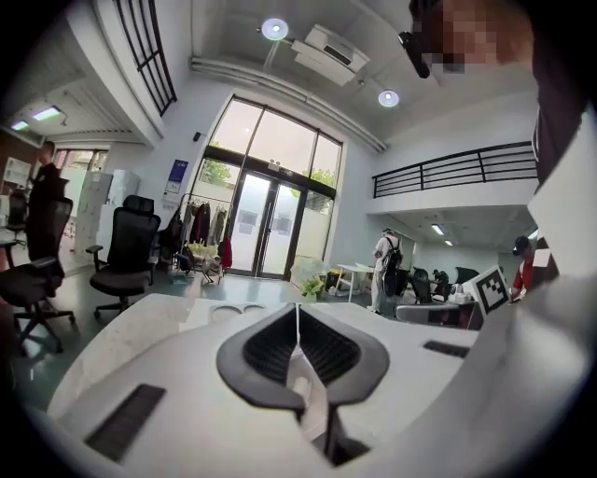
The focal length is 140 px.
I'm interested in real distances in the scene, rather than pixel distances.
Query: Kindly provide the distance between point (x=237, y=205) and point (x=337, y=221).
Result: Estimated: 2.66 metres.
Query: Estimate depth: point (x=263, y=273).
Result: About 3.45 metres.
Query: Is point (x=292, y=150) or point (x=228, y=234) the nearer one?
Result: Point (x=228, y=234), it seems.
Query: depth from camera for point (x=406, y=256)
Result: It's roughly 6.16 metres from the lens.
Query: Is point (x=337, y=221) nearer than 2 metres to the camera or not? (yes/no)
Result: No.
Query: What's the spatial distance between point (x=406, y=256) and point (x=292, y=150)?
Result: Around 7.15 metres.
